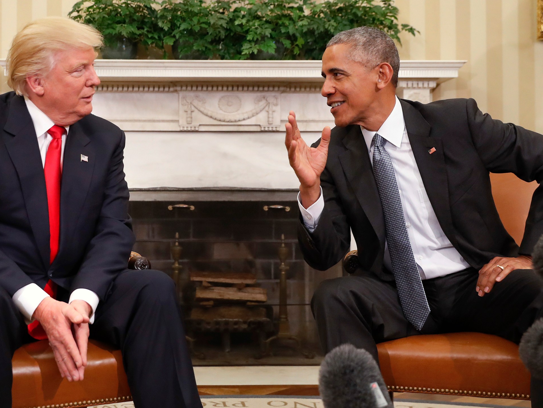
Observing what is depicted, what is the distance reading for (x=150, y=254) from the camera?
329cm

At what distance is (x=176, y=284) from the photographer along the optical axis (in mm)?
3336

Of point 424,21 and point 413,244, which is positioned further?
point 424,21

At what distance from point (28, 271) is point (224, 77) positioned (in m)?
1.73

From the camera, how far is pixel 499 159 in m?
1.85

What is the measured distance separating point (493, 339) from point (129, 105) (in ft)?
7.76

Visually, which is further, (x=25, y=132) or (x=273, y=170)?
(x=273, y=170)

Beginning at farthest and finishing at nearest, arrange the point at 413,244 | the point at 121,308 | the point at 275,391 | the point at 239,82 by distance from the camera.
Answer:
the point at 239,82, the point at 275,391, the point at 413,244, the point at 121,308

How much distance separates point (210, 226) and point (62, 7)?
1.53 m

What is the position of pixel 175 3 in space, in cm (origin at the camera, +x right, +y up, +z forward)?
(-52, 108, 304)

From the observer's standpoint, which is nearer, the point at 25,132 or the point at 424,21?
the point at 25,132

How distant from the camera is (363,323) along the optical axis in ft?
5.14

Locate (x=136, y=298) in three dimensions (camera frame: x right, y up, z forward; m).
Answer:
(-0.36, -0.25, 1.51)

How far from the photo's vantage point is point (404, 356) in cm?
153

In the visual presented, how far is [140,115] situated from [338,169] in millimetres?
1731

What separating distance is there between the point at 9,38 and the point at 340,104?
7.54 feet

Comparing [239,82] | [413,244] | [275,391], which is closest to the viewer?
[413,244]

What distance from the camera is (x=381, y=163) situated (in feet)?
5.95

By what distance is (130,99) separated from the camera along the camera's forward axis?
3223 millimetres

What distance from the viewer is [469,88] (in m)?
3.37

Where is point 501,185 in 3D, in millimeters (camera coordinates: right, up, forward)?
(823, 66, 2071)

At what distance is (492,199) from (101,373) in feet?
4.31

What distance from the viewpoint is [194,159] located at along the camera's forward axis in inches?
130
